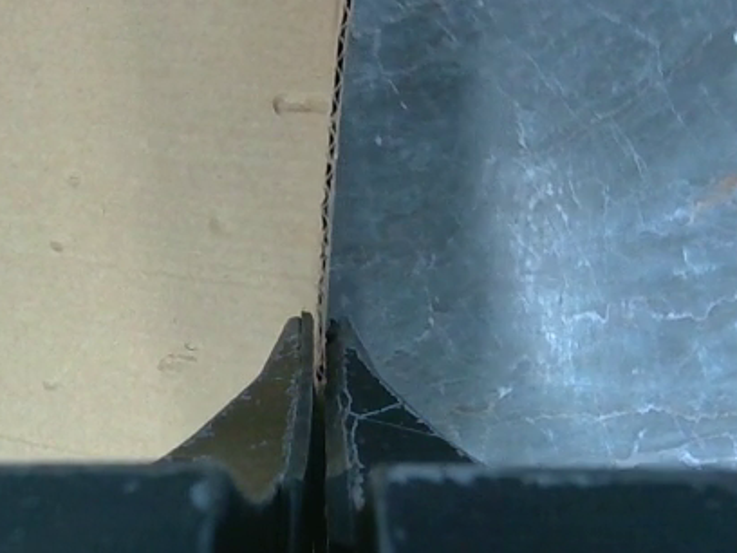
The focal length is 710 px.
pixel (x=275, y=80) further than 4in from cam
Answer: Yes.
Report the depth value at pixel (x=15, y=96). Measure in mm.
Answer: 163mm.
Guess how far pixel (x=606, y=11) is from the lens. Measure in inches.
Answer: 9.6in, roughly.
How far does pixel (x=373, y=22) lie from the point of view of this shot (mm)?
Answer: I'd say 254mm.
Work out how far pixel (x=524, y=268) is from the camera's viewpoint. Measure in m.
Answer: I'd say 0.268m.
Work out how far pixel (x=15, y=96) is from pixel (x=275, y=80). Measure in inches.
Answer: Best guess: 2.7in.
